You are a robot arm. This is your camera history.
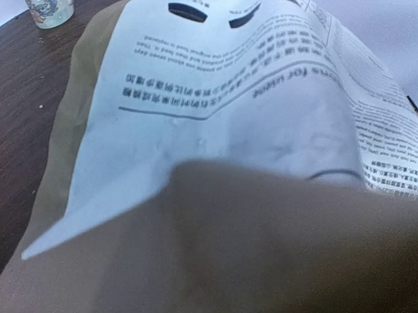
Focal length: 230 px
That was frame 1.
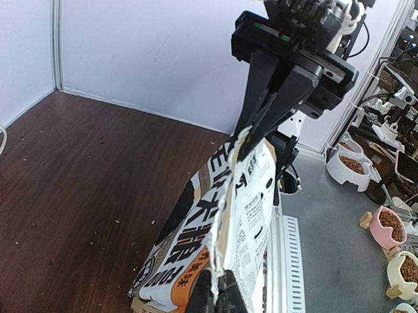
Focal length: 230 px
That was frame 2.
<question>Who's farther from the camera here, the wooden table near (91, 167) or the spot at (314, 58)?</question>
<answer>Of the wooden table near (91, 167) and the spot at (314, 58), the more remote from the camera is the wooden table near (91, 167).</answer>
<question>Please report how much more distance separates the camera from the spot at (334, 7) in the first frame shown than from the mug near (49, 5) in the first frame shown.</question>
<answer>The extra depth of the spot at (334, 7) in the first frame shown over the mug near (49, 5) in the first frame shown is 13.9 cm.</answer>
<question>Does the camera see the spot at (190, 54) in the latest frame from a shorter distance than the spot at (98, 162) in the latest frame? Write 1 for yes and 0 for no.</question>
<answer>0</answer>
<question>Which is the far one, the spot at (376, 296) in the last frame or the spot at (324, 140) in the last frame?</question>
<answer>In terms of distance to the camera, between the spot at (376, 296) in the last frame and the spot at (324, 140) in the last frame the larger belongs to the spot at (324, 140) in the last frame.</answer>
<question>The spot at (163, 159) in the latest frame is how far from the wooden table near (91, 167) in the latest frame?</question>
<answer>The distance of the wooden table near (91, 167) in the latest frame from the spot at (163, 159) in the latest frame is about 17.7 cm.</answer>
